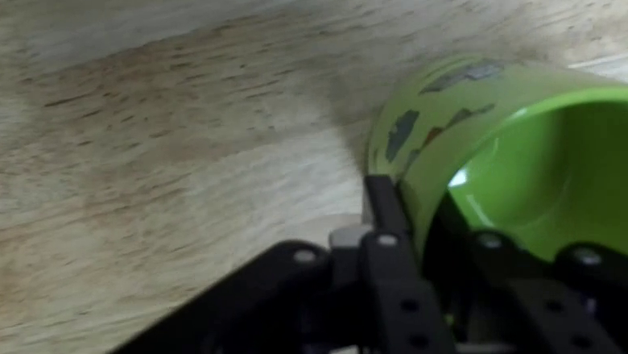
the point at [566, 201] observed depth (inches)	9.0
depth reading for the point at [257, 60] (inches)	9.0
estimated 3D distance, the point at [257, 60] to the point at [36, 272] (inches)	5.3
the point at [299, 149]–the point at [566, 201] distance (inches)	4.1
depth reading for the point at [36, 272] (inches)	10.2
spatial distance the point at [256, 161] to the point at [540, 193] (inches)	4.4
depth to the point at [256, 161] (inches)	9.5
